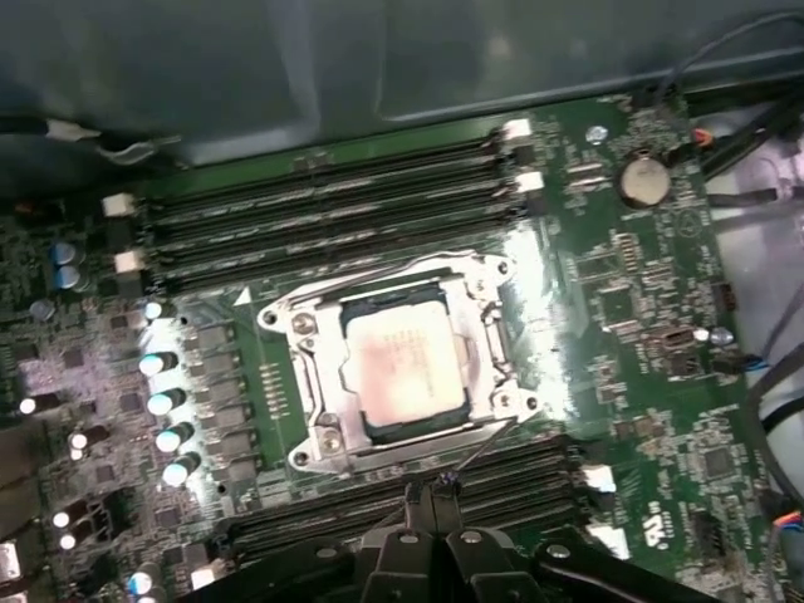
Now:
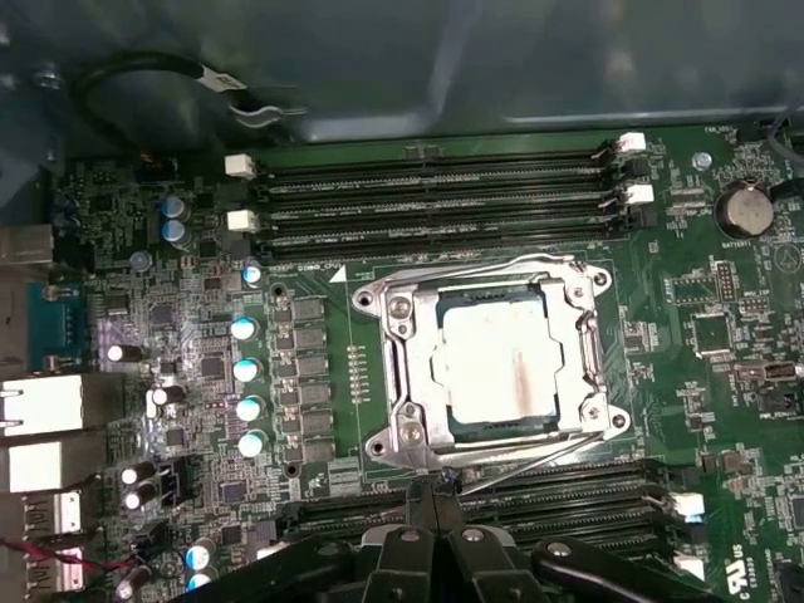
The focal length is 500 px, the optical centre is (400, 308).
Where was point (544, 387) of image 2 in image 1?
[454, 382]
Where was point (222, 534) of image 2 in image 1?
[165, 556]
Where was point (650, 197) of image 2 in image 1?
[538, 184]
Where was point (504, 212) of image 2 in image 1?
[400, 213]
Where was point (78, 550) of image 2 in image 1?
[22, 595]
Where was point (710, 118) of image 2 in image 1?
[602, 89]
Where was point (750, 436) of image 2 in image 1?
[661, 400]
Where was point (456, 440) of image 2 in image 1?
[374, 442]
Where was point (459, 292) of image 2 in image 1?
[362, 299]
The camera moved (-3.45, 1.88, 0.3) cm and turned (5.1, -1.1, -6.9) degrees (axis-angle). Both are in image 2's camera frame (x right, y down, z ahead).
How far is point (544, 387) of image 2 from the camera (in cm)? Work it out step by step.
Match in image 1: (454, 382)
Lens distortion: small
With the camera's turn undone = (454, 382) rotated by (-5.1, 1.1, 6.9) degrees = (453, 435)
Disparity in x = 453 − 544 = -91 px
Pixels from centre = 453 − 400 = 53 px
Depth = (focal length × move right − pixels from centre × move ahead) / disparity = (500 × (-3.45) − 53 × 0.3) / (-91) = (-1725 − 15.9) / (-91) = -1740.9 / (-91) = 19.1 cm
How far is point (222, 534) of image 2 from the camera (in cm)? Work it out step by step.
Match in image 1: (165, 556)
Lens distortion: small
With the camera's turn undone = (165, 556) rotated by (-5.1, 1.1, 6.9) degrees = (134, 580)
Disparity in x = 134 − 222 = -88 px
Pixels from centre = 134 − 400 = -266 px
Depth = (focal length × move right − pixels from centre × move ahead) / disparity = (500 × (-3.45) − (-266) × 0.3) / (-88) = (-1725 − (-79.8)) / (-88) = -1645.2 / (-88) = 18.7 cm
